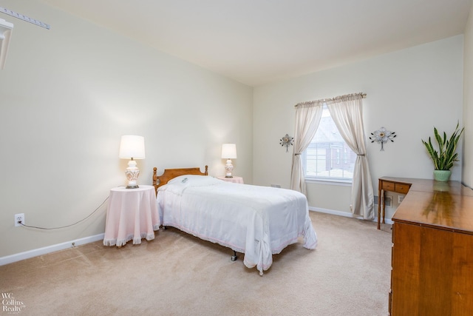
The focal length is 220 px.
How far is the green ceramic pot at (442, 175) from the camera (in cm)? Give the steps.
Endpoints: (433, 174), (451, 175)
Actual size: about 22.2 cm
Size in the image = sqrt((451 - 433)^2 + (175 - 174)^2) = 18 px
Distance from the camera = focal length * actual size / size in the image = 220 * 22.2 / 18 = 271.3 cm
